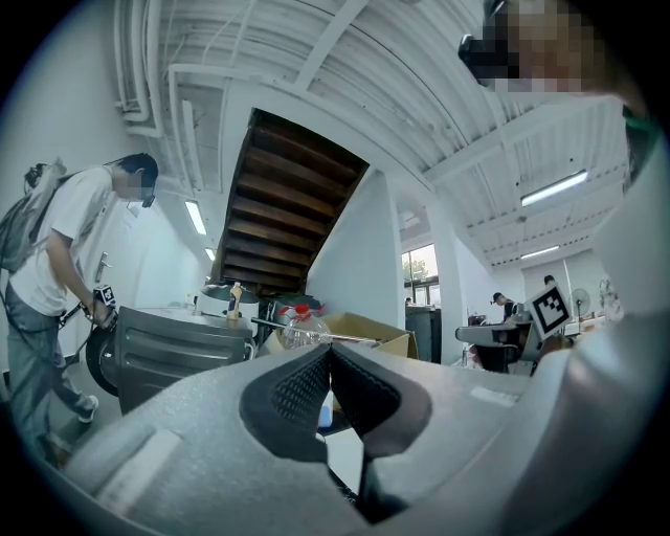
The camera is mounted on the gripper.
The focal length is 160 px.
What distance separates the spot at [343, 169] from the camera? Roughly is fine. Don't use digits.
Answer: one hundred fifty-seven centimetres
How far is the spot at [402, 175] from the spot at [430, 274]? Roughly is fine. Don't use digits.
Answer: five hundred eighty-four centimetres
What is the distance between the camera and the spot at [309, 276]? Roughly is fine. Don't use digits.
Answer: two hundred seventy-six centimetres
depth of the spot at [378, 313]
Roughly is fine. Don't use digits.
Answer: one hundred twenty-eight centimetres
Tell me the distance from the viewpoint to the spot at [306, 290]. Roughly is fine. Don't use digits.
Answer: two hundred seventy-seven centimetres
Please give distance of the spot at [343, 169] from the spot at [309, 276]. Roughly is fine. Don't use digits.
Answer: one hundred eighty-one centimetres
